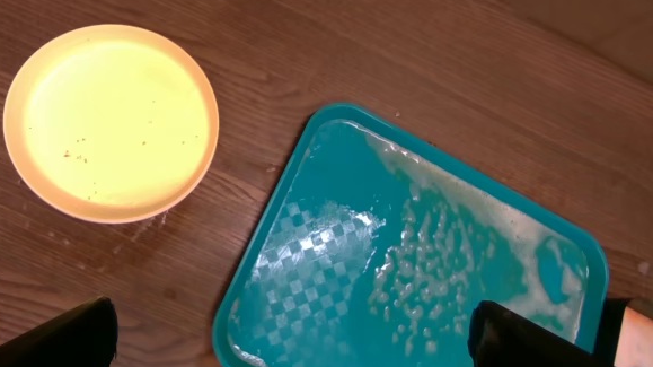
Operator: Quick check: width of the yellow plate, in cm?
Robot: 18.7 centimetres
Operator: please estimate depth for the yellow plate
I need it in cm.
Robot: 35.3 centimetres
